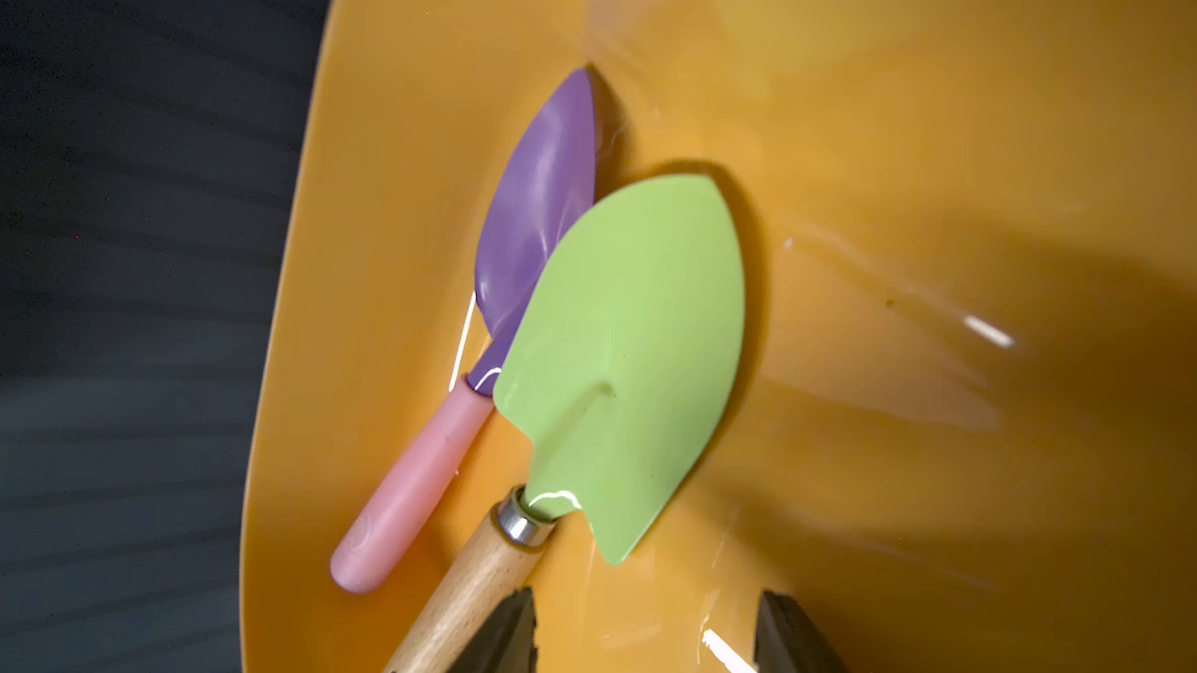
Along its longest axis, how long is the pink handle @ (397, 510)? Best guess, 99 mm.
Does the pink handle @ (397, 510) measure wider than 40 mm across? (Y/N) N
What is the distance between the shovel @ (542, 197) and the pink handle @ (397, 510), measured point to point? About 133 mm, straight-line.
